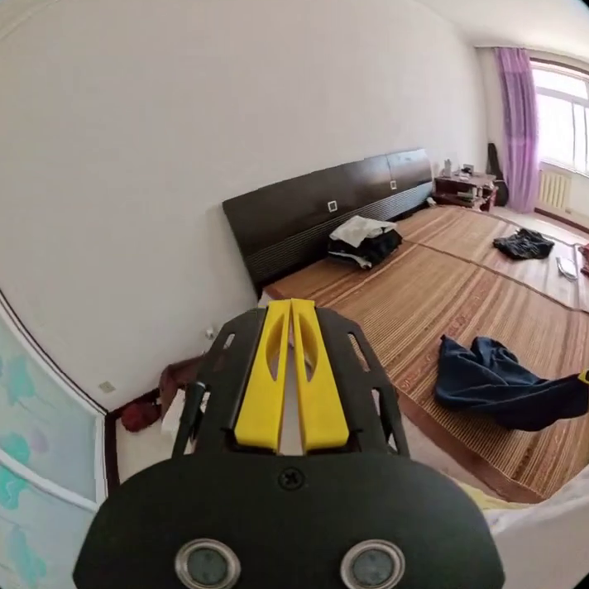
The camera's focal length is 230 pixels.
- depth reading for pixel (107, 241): 121 cm
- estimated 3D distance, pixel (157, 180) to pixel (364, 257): 146 cm
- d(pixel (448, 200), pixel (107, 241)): 343 cm
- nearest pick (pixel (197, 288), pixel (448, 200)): Pixel (197, 288)
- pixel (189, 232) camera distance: 148 cm
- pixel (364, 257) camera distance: 154 cm
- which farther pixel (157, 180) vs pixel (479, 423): Pixel (157, 180)
